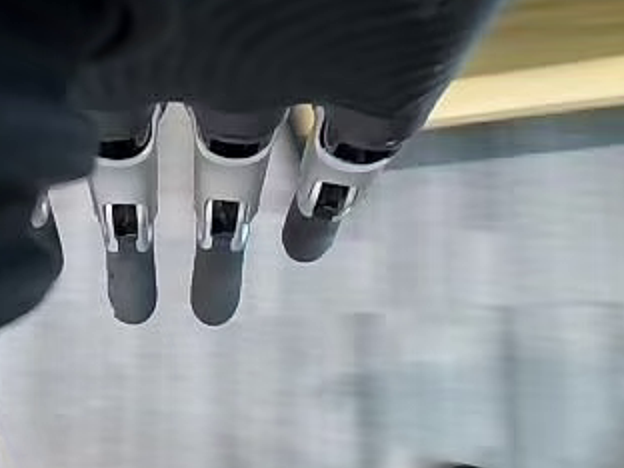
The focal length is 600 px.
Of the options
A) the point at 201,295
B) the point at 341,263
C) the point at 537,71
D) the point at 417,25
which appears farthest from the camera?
the point at 341,263

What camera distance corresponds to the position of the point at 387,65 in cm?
8.0

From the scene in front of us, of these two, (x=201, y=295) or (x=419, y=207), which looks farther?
(x=419, y=207)

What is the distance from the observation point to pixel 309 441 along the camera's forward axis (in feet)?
1.84

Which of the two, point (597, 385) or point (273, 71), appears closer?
point (273, 71)

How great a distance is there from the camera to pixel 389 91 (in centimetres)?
8.6

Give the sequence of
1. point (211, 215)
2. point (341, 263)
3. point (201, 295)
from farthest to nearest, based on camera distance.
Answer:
point (341, 263) > point (201, 295) > point (211, 215)

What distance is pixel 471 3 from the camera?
74 millimetres

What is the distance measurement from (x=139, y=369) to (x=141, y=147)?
0.53 m

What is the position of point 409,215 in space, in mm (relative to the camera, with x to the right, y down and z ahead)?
(89, -15, 623)

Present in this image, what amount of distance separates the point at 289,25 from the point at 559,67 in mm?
506

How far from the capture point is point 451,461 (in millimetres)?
543

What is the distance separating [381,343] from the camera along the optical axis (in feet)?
1.92

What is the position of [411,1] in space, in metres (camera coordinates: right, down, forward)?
(0.009, -0.023, 0.071)

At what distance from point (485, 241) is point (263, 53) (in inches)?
21.82

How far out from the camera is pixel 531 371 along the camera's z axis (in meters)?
0.56

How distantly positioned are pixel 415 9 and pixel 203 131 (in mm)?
54

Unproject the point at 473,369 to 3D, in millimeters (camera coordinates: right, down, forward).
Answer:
(140, 121, 566)

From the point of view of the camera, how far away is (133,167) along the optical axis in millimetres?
125

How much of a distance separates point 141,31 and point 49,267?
0.03m

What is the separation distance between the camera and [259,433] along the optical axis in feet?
1.87

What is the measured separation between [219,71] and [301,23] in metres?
0.01

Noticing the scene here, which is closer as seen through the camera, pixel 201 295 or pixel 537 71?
pixel 201 295
